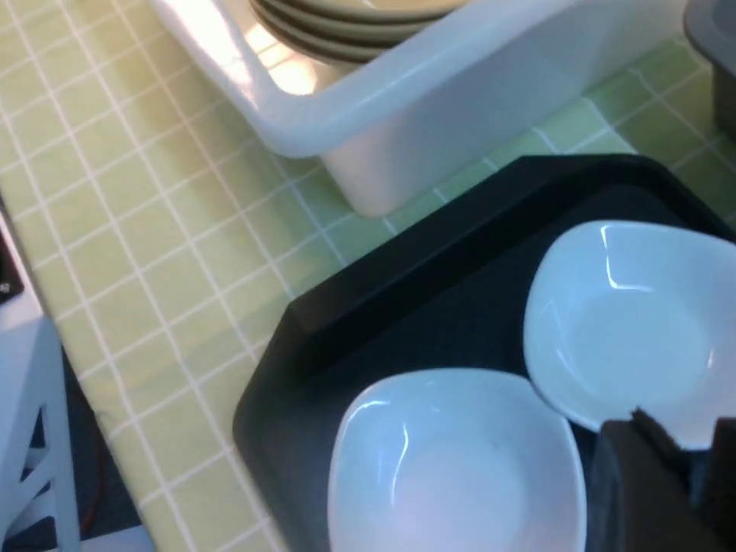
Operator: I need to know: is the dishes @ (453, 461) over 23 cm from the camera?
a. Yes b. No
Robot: a.
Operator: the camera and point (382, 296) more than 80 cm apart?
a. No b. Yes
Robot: a.
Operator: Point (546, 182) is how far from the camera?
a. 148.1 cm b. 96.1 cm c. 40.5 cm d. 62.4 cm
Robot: c.
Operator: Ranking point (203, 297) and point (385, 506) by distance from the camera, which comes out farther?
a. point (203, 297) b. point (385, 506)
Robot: a.
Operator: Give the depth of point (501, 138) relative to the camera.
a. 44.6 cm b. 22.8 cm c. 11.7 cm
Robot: a.
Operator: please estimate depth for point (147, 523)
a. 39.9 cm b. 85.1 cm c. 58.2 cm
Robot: a.
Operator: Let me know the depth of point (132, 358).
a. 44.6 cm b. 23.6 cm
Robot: a.
